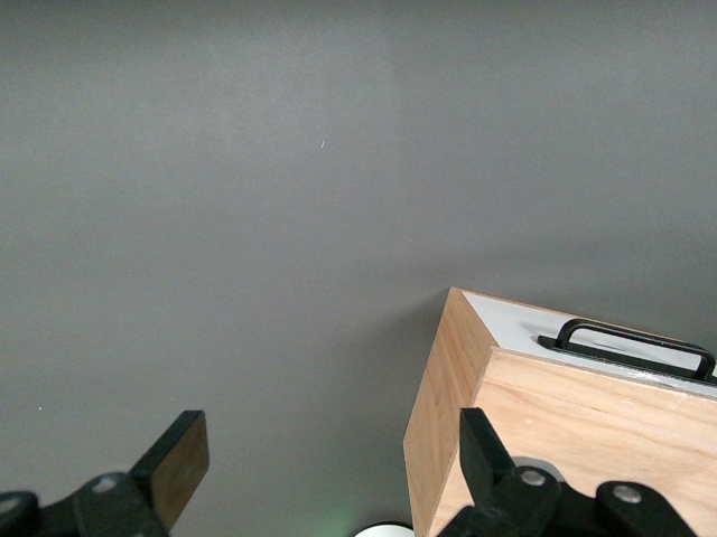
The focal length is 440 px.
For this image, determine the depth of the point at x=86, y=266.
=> Looks like 59.8 cm.
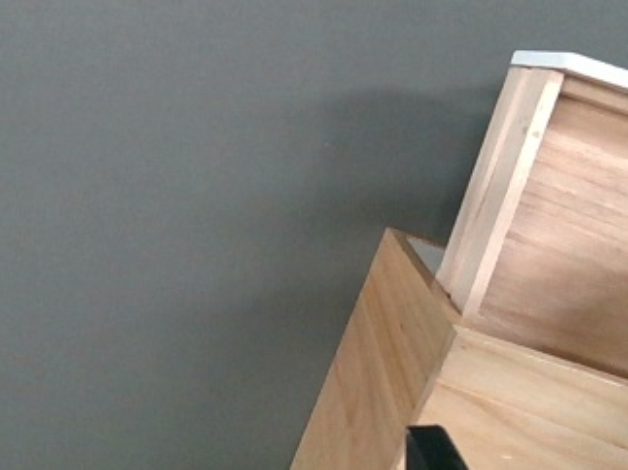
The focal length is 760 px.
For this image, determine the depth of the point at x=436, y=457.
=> Looks like 14.0 cm.
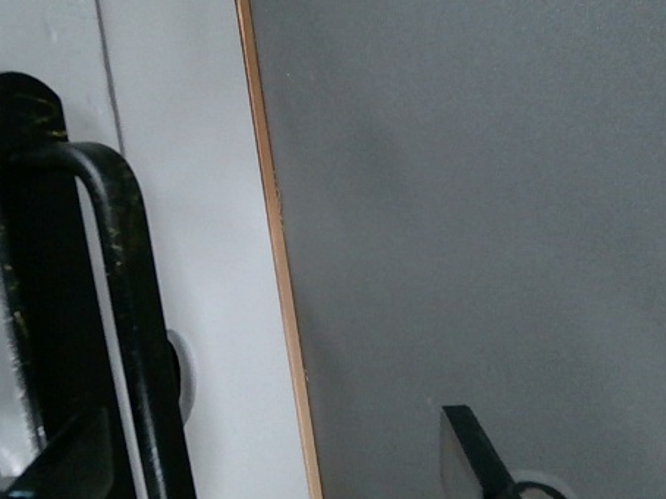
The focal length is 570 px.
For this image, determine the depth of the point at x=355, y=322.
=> Looks like 30.1 cm.
